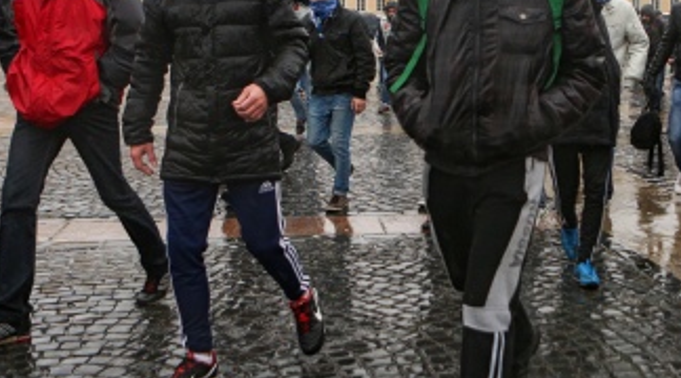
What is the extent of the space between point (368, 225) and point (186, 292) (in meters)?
3.42

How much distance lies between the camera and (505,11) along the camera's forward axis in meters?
3.13

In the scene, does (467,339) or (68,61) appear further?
(68,61)

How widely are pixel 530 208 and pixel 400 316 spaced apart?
1.95 m

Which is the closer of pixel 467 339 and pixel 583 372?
pixel 467 339

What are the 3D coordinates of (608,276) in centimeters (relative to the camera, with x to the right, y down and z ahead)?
(157, 52, 573)

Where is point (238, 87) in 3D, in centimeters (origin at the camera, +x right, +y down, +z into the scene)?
(-42, -43, 422)

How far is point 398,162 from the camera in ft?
36.3

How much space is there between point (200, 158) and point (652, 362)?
6.88ft

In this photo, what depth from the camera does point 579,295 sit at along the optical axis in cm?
533

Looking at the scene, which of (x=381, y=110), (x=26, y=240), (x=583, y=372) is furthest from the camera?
(x=381, y=110)

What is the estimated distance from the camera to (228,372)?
4.35m

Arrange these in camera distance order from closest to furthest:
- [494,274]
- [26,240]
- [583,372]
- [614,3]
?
[494,274], [583,372], [26,240], [614,3]

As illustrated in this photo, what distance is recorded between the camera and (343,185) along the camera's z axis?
837 centimetres

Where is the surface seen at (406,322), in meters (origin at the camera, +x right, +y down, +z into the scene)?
(0.33, 0.66, 4.96)

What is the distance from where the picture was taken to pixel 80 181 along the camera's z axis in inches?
401

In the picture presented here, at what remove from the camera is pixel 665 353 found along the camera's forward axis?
169 inches

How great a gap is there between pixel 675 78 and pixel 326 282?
4074 millimetres

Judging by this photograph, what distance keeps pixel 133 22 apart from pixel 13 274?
134 cm

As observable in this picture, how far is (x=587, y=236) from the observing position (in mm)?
5496

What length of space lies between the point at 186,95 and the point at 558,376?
6.35 ft

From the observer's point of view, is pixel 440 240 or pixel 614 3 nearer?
pixel 440 240

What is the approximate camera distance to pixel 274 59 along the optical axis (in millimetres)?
4323
